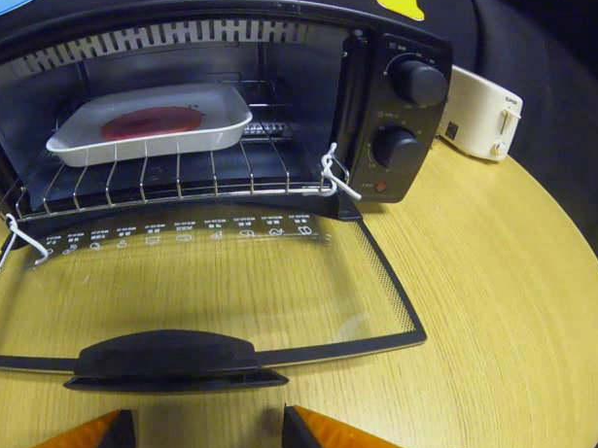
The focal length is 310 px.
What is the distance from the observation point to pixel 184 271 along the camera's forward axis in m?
0.196

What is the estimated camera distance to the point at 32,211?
7.06 inches

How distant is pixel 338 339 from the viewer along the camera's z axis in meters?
0.175

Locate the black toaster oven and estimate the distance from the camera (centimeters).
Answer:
[399, 109], 20.0 centimeters

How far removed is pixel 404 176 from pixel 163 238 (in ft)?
0.650

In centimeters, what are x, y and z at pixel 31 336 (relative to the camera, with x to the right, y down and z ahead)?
(-16.2, 7.6, 12.8)

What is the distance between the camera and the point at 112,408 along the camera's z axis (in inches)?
4.43

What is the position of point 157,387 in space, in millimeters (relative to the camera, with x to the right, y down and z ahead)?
(-68, 95, 126)

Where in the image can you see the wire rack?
(160, 180)

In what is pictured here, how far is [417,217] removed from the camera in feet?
0.984

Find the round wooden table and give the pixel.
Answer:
[511,314]

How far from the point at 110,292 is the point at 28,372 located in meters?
0.084

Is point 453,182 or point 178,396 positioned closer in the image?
point 178,396

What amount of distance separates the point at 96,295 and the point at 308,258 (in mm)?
150

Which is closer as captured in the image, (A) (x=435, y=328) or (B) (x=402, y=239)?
(A) (x=435, y=328)

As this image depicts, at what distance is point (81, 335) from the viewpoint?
14.0 centimetres

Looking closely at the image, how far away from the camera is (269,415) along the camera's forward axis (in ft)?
0.430

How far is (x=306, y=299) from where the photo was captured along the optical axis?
195 mm

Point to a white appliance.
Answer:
[480,113]

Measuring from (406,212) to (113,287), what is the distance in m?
0.270

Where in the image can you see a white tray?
(82, 135)

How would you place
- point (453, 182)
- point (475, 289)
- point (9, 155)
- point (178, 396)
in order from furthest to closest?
point (453, 182) → point (475, 289) → point (9, 155) → point (178, 396)
